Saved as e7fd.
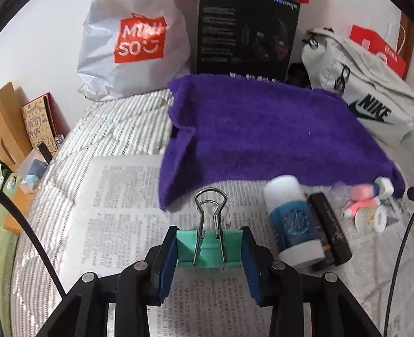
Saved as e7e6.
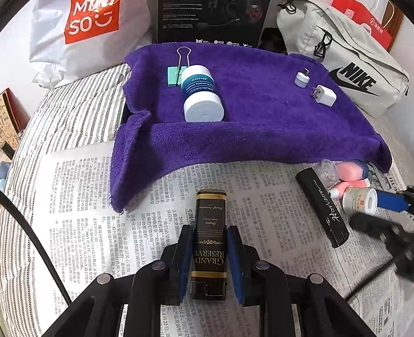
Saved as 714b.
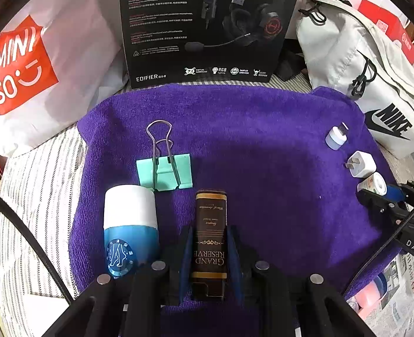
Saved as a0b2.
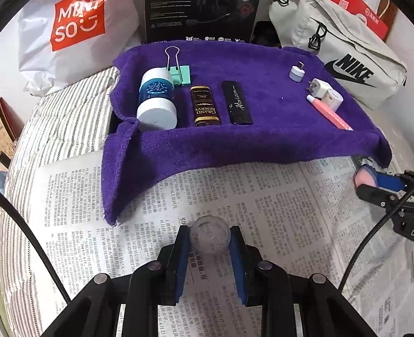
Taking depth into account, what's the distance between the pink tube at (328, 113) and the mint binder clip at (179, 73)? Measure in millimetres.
204 mm.
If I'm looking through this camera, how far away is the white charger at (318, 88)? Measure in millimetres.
221 mm.
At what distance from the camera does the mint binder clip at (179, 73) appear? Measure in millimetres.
201 mm.
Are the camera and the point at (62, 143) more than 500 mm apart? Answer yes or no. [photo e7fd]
No.
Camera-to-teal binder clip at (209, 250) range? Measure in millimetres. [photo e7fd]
102 mm.
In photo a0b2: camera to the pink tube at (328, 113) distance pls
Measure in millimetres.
204 mm.
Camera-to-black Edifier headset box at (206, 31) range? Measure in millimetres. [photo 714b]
171 mm.
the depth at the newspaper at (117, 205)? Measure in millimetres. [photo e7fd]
154 mm.
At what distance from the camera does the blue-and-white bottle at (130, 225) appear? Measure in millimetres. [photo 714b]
90 mm.
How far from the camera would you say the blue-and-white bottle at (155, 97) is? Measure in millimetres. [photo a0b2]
140 mm.
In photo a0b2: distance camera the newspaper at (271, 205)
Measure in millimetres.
140 mm.
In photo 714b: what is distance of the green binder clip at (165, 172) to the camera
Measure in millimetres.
133 mm.
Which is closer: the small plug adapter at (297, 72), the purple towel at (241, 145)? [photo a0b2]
The purple towel.
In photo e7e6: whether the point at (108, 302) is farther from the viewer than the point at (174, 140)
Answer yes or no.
No.
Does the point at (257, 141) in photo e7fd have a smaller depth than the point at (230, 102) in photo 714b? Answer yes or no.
No.
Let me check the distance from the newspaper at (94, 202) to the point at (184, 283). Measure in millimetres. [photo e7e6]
100 mm.
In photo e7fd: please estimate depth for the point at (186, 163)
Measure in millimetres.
151 mm.
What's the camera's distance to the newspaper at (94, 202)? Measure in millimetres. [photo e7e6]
124 mm.
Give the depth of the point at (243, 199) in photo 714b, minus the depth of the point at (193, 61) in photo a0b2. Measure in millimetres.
-102 mm.
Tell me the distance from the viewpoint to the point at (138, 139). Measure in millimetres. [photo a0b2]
116 mm.
